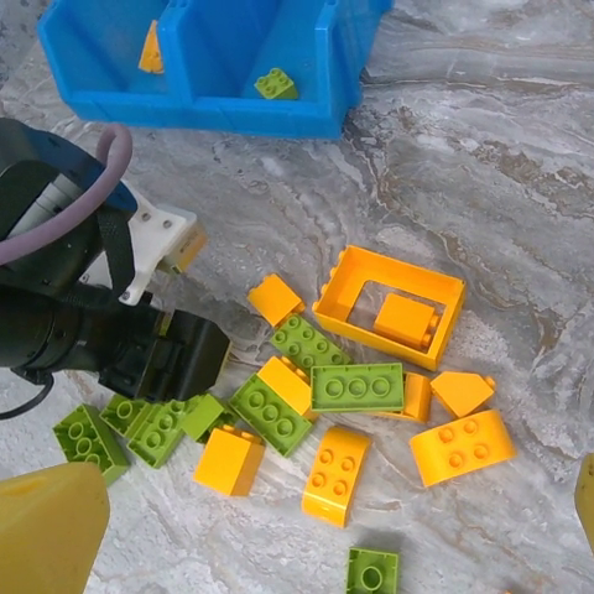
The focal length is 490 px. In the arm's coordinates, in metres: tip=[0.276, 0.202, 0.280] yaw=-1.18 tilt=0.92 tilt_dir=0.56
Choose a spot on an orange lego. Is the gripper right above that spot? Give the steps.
Orange lego: pixel (335, 470)
Going straight down, the gripper lands at: (429, 519)
Gap right in the picture ≈ -0.060 m
Gap up in the picture ≈ 0.031 m
Picture right, in the arm's axes = (cos(yaw), sin(yaw)) = (cos(-1.18), sin(-1.18)) = (0.381, -0.925)
Picture up, in the arm's axes = (-sin(yaw), cos(yaw)) = (0.925, 0.381)
Move = gap right × picture right + gap up × picture up = -0.060 × (0.381, -0.925) + 0.031 × (0.925, 0.381) = (0.006, 0.067) m
Goal = tip + move = (0.276, 0.202) + (0.006, 0.067) = (0.282, 0.269) m
Length of the move = √(0.006² + 0.067²) = 0.067 m
Lined up (within 0.02 m)? 0.067 ≥ 0.02, so no
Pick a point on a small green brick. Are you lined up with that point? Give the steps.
Small green brick: pixel (258, 405)
Going straight down, the gripper lands at: (429, 519)
Gap right in the picture ≈ -0.123 m
Gap up in the picture ≈ 0.083 m
Picture right, in the arm's axes = (cos(yaw), sin(yaw)) = (cos(-1.18), sin(-1.18)) = (0.381, -0.925)
Picture up, in the arm's axes = (-sin(yaw), cos(yaw)) = (0.925, 0.381)
Move = gap right × picture right + gap up × picture up = -0.123 × (0.381, -0.925) + 0.083 × (0.925, 0.381) = (0.030, 0.145) m
Goal = tip + move = (0.276, 0.202) + (0.030, 0.145) = (0.306, 0.347) m
Length of the move = √(0.030² + 0.145²) = 0.148 m
Lined up (within 0.02 m)? 0.148 ≥ 0.02, so no
